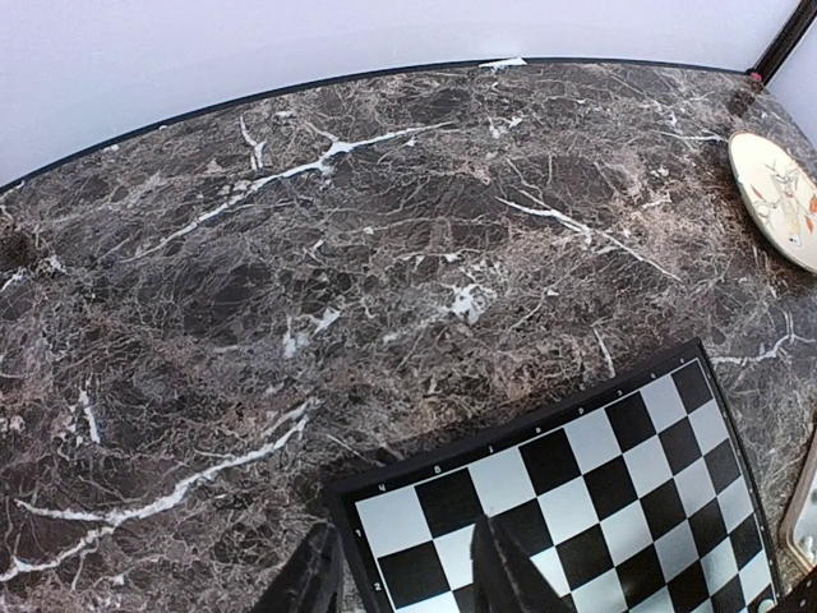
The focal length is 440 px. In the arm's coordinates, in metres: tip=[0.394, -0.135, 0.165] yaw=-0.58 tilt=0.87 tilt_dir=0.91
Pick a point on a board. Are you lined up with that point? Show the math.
Board: at (619, 484)
Spot straight below the gripper: (381, 521)
Offset right in the image ≈ 0.144 m
Offset up in the image ≈ 0.010 m
Image right, in the arm's axes = (cos(yaw), sin(yaw)) = (cos(-0.58), sin(-0.58)) = (0.836, -0.548)
Image up, in the arm's axes = (-sin(yaw), cos(yaw)) = (0.548, 0.836)
Move = offset right * image right + offset up * image up = 0.144 * (0.836, -0.548) + 0.010 * (0.548, 0.836) = (0.126, -0.071) m
Target = tip + move = (0.394, -0.135) + (0.126, -0.071) = (0.520, -0.206) m
Distance to move = sqrt(0.126^2 + (-0.071)^2) = 0.145 m
Lined up (within 0.02 m)? 0.145 >= 0.02, so no
